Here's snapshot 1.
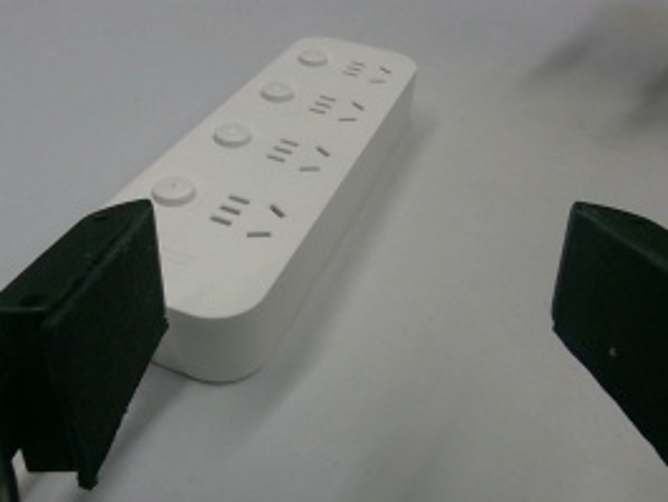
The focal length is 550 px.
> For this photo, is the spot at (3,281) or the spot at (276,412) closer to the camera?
spot at (276,412)
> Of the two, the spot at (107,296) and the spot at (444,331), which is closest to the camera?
spot at (107,296)
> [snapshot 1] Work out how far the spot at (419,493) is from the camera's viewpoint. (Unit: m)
0.148
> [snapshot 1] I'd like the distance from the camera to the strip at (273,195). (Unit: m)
0.194
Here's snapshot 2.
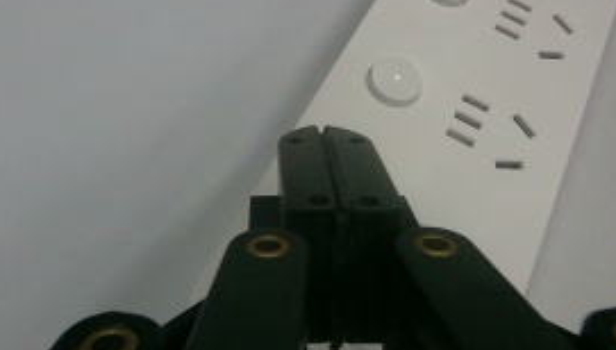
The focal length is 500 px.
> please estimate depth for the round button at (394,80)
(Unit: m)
0.135
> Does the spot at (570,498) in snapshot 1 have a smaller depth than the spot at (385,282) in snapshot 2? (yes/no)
no
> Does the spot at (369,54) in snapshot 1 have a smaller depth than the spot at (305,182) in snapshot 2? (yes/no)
no
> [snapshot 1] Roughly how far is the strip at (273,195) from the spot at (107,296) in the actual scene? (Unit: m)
0.115
